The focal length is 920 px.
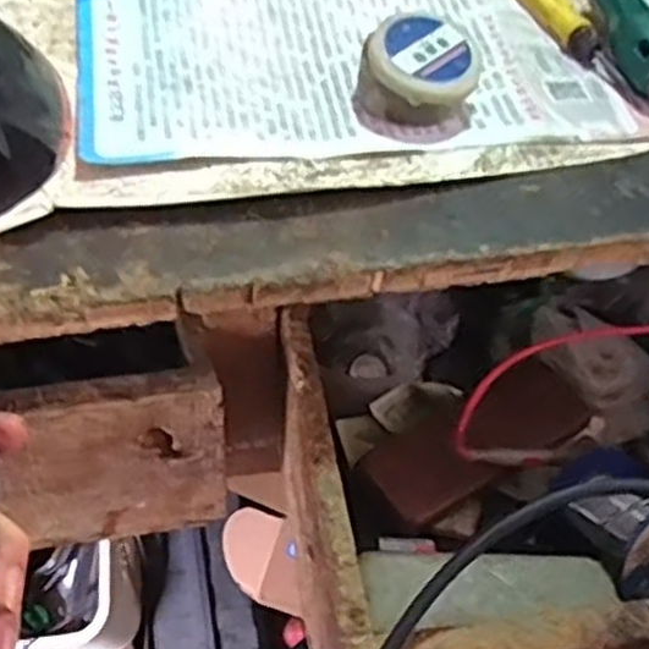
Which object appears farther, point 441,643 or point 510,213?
point 510,213

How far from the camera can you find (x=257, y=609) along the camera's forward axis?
0.816m

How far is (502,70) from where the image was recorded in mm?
510

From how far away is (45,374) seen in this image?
0.525m

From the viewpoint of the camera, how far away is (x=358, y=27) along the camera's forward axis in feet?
1.724

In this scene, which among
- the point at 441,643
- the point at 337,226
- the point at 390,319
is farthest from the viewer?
the point at 390,319

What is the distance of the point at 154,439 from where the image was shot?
47.1 centimetres

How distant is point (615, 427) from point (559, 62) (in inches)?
8.50

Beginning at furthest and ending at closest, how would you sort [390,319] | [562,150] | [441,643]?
[390,319] → [562,150] → [441,643]

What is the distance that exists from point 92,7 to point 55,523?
294mm

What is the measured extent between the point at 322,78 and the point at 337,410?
0.182m

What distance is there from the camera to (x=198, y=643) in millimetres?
817

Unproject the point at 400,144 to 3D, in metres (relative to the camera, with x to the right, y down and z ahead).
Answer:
(0.035, -0.086, 0.465)

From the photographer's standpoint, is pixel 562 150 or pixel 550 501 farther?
pixel 562 150

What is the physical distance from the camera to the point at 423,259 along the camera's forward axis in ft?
1.367

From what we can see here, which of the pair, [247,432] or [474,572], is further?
[247,432]

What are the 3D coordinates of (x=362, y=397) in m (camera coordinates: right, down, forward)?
(0.021, 0.043, 0.536)

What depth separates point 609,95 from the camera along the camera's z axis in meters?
0.500

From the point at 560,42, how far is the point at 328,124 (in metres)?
0.145

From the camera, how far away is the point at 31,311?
38.3 centimetres

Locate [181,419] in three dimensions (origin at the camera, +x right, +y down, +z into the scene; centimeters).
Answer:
(-7.3, 4.9, 46.0)

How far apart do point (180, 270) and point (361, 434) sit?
0.604ft

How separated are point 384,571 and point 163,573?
43.1 centimetres
